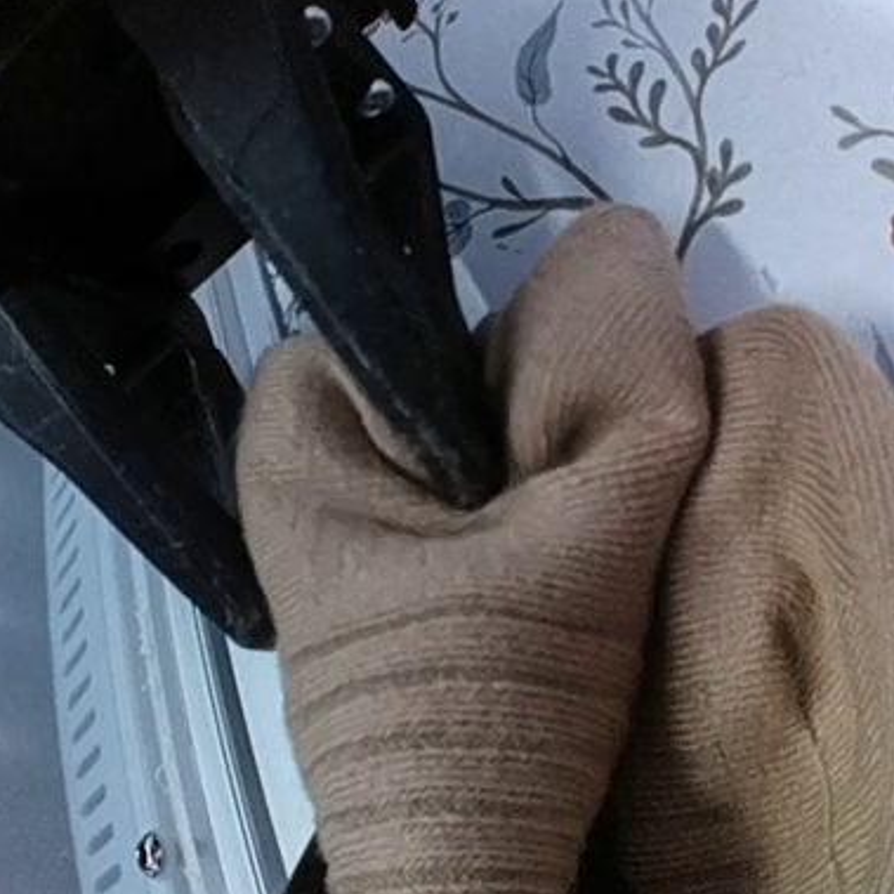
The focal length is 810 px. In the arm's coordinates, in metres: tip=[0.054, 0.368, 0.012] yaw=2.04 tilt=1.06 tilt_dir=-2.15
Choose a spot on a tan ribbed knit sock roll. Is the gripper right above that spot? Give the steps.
Tan ribbed knit sock roll: pixel (461, 649)
Spot straight below the gripper: (458, 830)
Error right in the picture ≈ 0.024 m
Error up in the picture ≈ 0.019 m
Picture right, in the arm's axes = (cos(yaw), sin(yaw)) = (cos(2.04), sin(2.04)) = (-0.452, 0.892)
Picture up, in the arm's axes = (-sin(yaw), cos(yaw)) = (-0.892, -0.452)
Move = error right × picture right + error up × picture up = 0.024 × (-0.452, 0.892) + 0.019 × (-0.892, -0.452) = (-0.028, 0.013) m
New position = tip + move = (0.054, 0.368) + (-0.028, 0.013) = (0.026, 0.381) m
Length of the move = √((-0.028)² + 0.013²) = 0.031 m
Lined up (within 0.02 m)? 0.031 ≥ 0.02, so no
